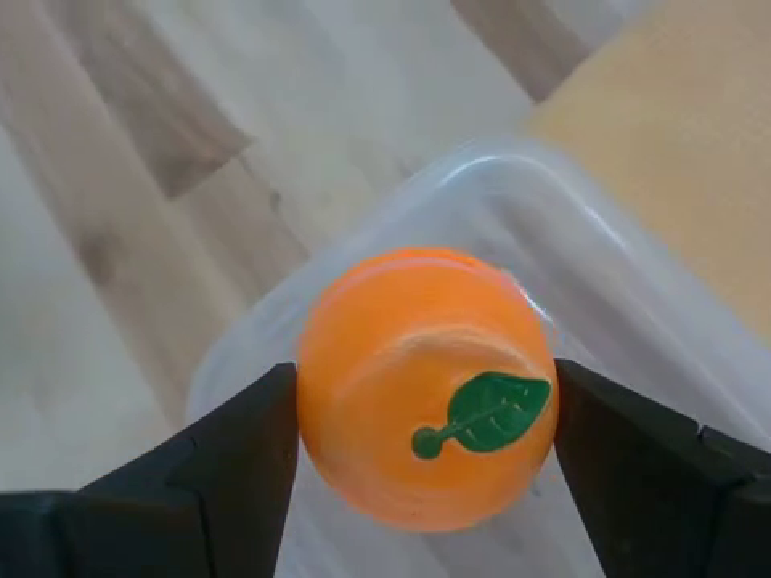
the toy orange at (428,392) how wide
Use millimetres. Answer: 45 millimetres
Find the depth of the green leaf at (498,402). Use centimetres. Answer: 9 centimetres
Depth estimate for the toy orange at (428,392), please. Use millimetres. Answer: 86 millimetres
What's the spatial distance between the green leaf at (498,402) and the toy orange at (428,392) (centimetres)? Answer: 1 centimetre
